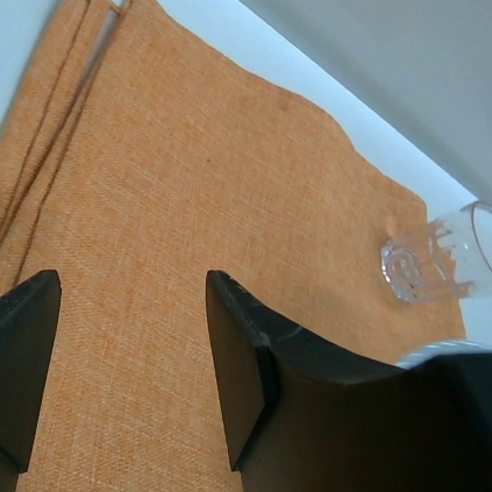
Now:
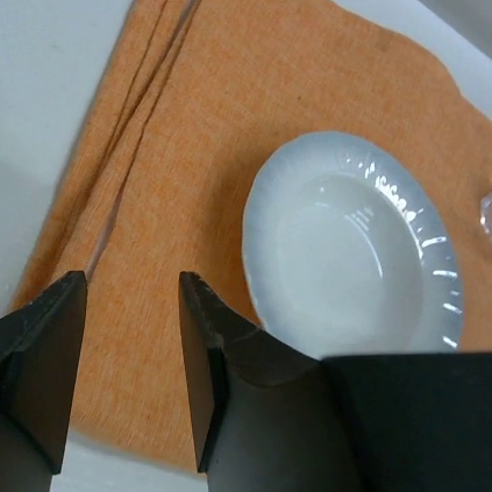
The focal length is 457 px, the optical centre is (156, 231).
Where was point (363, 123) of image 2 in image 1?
[271, 184]
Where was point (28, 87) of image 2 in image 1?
out of view
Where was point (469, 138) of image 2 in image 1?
[366, 192]
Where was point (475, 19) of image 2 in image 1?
[360, 77]
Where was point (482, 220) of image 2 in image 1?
[383, 269]
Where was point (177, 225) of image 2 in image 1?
[83, 315]
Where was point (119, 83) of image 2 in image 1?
[12, 156]
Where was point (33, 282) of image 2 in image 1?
out of view
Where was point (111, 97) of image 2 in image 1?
[2, 172]
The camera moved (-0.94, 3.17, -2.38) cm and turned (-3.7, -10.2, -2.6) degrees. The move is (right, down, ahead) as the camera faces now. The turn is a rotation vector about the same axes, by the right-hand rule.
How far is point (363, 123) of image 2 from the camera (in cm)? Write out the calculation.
Same point in image 1: (271, 184)
Lens distortion: small
With the camera's turn undone = (271, 184) rotated by (3.7, 10.2, 2.6) degrees = (367, 157)
Shift in y = 157 − 123 = 34 px
Pixels from centre = 157 − 231 = -74 px
Depth = (focal length × move down − pixels from centre × move ahead) ÷ shift = (457 × 3.17 − (-74) × (-2.38)) ÷ 34 = (1448.69 − 176.12) ÷ 34 = 1272.57 ÷ 34 = 37.4 cm
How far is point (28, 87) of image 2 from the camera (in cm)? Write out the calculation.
Same point in image 1: out of view, so can't triangulate
Estimated depth ≈ 27.0 cm
